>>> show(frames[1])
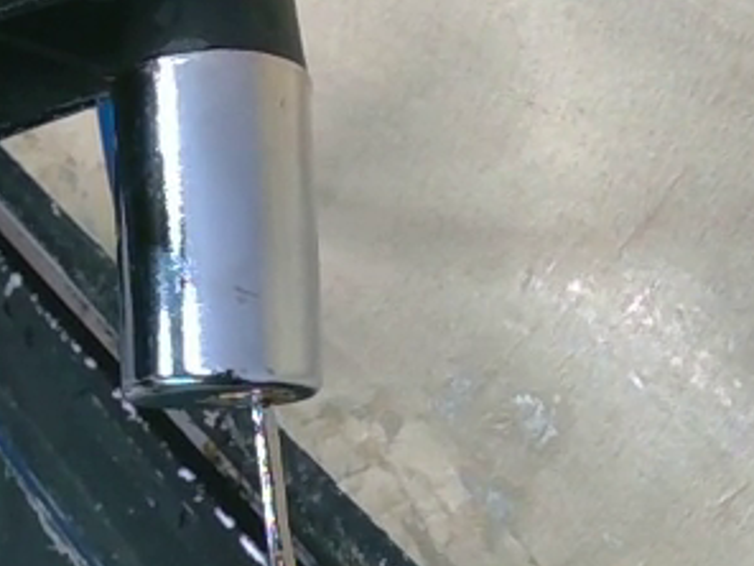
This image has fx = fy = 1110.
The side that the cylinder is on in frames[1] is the left.
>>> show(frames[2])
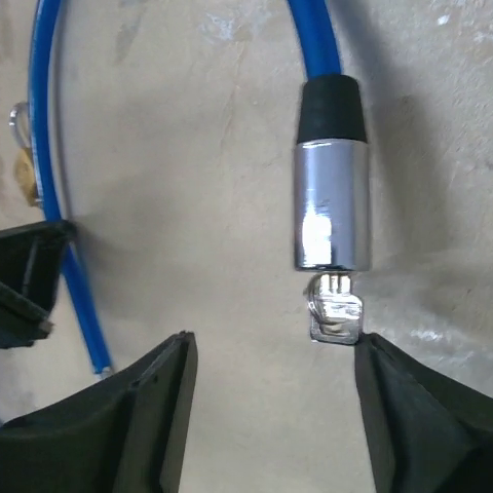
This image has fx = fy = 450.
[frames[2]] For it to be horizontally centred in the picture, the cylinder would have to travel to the left.
